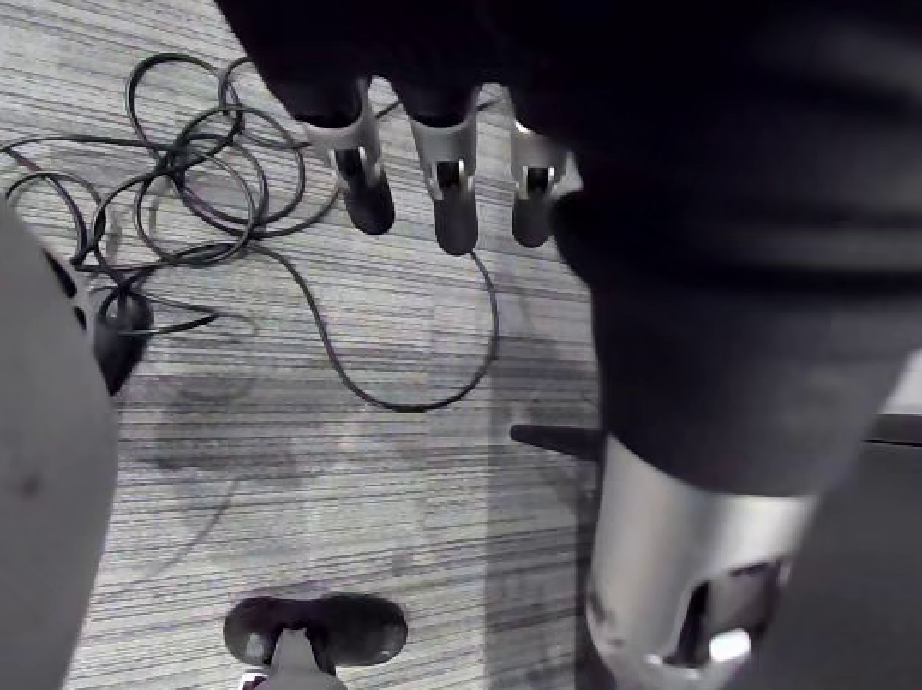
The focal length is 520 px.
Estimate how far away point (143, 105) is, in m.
0.542
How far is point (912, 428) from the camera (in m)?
0.268
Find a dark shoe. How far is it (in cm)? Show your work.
Position in the image: (355, 629)
Opposite edges: (225, 637), (406, 629)
Size in the image = √((406 - 225)² + (637 - 629)²) = 181 px
Actual size ≈ 18.9 cm
Distance from the camera = focal length × actual size / size in the image = 520 × 18.9 / 181 = 54.3 cm
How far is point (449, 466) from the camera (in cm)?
66.7
